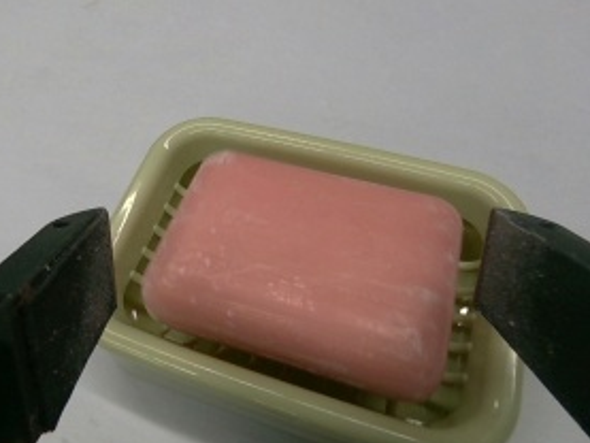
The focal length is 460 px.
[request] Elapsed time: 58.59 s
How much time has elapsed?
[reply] 58.59 s
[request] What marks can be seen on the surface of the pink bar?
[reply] Whitish smudges and scuffs
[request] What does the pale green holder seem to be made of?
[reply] Glossy plastic
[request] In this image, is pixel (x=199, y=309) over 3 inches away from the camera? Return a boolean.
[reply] true
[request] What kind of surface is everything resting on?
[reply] It is a plain, smooth, pale grey or whitish surface.
